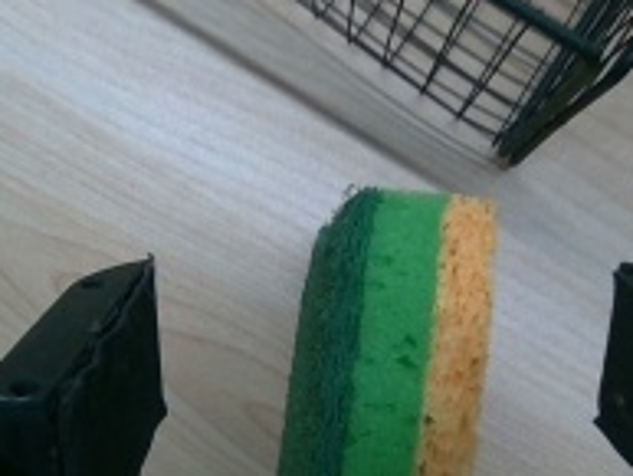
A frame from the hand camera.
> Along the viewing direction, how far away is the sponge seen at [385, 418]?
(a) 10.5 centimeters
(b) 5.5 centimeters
(a)
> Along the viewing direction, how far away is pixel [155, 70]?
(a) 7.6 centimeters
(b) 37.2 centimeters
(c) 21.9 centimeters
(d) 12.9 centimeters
(c)
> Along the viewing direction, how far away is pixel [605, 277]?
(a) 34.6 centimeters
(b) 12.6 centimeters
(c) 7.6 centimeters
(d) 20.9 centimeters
(d)
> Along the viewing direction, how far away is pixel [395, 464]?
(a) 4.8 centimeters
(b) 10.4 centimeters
(b)
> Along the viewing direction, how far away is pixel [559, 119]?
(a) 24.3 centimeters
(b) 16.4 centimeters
(b)
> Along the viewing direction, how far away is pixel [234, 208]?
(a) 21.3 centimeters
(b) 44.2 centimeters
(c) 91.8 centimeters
(a)
